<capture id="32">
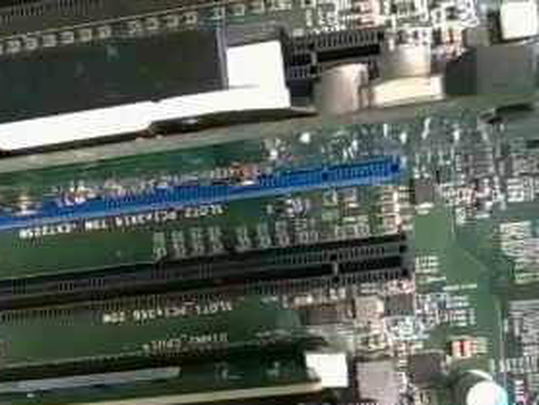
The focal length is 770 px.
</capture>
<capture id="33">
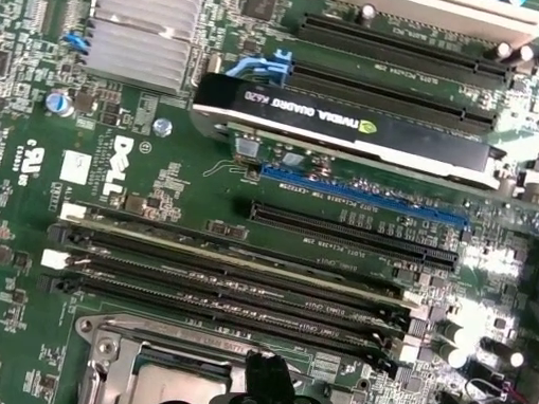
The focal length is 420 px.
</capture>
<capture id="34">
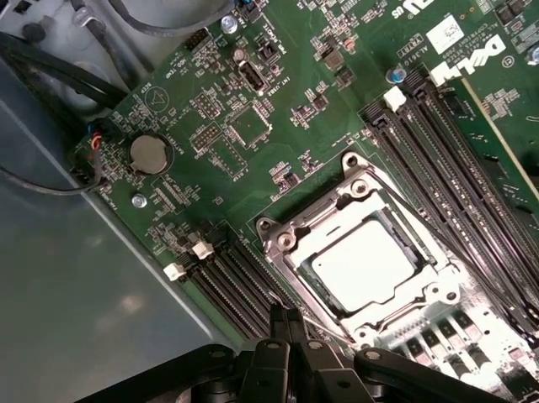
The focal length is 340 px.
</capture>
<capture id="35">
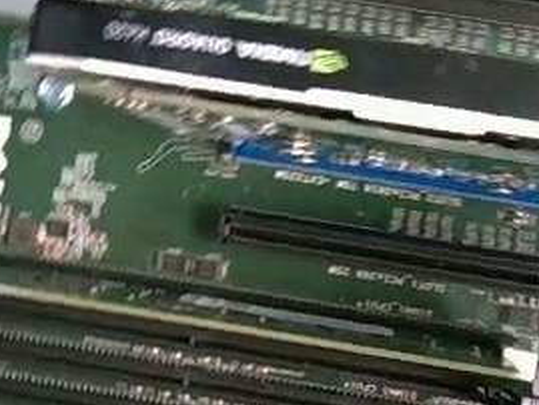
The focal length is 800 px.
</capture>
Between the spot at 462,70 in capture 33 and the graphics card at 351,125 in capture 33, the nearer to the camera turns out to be the graphics card at 351,125 in capture 33.
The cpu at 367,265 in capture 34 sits 0.177 m from the camera.
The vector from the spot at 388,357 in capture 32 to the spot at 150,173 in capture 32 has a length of 0.077 m.
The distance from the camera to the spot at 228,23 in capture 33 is 0.188 m.
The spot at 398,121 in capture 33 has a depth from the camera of 0.120 m.
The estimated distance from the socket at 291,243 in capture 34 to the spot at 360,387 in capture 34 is 0.098 m.
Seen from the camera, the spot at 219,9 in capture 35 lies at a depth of 0.199 m.
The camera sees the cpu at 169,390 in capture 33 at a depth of 0.176 m.
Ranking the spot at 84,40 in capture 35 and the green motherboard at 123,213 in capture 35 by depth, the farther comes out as the green motherboard at 123,213 in capture 35.
